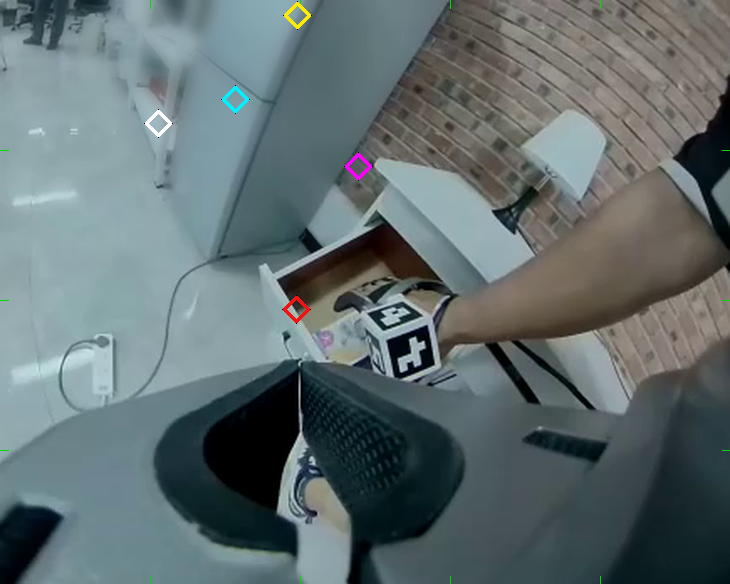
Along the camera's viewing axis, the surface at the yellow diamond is 32.7 centimetres out.
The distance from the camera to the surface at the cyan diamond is 48.4 centimetres.
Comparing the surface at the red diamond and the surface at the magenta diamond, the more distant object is the surface at the magenta diamond.
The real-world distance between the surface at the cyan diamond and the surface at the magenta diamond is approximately 64.1 centimetres.
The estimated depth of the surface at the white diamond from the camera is 86.1 centimetres.
